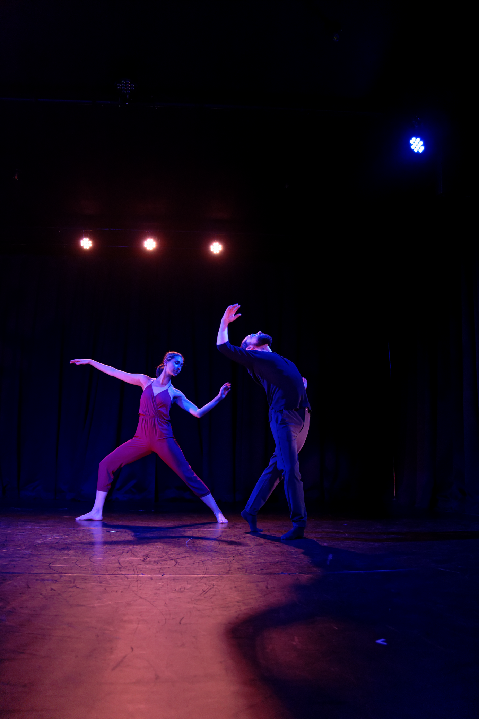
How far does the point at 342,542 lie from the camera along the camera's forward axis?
356 centimetres

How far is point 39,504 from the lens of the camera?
5.95 meters

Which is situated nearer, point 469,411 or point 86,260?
point 469,411

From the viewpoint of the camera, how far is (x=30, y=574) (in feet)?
8.37

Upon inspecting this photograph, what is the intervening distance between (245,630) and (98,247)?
6.43m

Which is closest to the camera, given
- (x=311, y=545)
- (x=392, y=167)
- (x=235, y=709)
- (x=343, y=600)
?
(x=235, y=709)

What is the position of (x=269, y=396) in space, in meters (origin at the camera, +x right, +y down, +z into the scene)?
(0.26, 0.32, 4.00)

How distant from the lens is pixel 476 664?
4.90ft

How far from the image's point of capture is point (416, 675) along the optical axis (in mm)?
1412

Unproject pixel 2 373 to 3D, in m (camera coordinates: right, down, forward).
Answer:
(-3.55, 0.21, 6.92)

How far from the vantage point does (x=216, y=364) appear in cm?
707

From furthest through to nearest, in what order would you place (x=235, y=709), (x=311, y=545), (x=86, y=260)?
(x=86, y=260) → (x=311, y=545) → (x=235, y=709)

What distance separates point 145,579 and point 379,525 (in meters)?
2.73

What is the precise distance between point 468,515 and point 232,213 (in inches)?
186

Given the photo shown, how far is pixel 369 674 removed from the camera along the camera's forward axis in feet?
4.64

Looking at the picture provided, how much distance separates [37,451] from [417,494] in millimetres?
5381

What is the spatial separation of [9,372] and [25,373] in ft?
0.75

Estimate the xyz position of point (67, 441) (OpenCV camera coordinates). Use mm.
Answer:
(-2529, 1195, 6789)

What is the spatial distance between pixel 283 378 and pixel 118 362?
3.90 metres

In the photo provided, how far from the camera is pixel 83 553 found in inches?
121

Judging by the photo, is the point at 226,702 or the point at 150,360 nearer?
the point at 226,702

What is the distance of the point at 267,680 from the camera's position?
1383mm

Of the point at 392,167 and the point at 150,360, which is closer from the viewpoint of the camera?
the point at 392,167
